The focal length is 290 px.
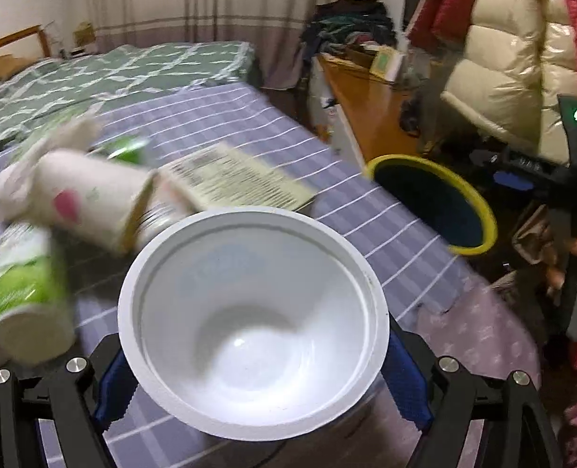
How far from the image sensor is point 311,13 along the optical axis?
2191 millimetres

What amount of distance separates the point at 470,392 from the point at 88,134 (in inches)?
10.91

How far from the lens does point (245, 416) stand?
82mm

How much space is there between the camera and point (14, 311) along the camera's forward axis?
94 millimetres

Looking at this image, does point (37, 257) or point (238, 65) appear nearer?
point (37, 257)

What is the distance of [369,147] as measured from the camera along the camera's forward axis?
2.538 ft

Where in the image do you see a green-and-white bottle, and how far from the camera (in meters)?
(25, 292), 0.103 meters

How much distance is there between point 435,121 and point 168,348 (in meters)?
0.845

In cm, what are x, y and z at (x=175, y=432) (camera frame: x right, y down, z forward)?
(-5.8, 10.8, 12.1)

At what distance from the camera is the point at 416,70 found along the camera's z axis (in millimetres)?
1379

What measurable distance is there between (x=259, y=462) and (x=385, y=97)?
1.389m

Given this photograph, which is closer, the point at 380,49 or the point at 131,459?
the point at 131,459

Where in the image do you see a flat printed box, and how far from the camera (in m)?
(242, 179), 0.229 m

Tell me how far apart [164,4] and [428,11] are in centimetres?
277.3

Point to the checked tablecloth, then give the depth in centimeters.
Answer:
(214, 127), 34.4 centimeters

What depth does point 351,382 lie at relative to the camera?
3.19 inches

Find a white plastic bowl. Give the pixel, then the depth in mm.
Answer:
[256, 321], 119 mm

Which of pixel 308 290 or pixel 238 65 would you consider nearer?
pixel 308 290

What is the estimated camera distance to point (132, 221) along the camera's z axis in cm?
16.1

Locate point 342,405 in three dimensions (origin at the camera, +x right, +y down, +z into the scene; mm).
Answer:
(17, 49, 73)

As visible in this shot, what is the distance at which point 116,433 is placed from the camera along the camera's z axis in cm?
11.1

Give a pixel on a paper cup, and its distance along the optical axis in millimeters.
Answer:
[91,203], 152 millimeters
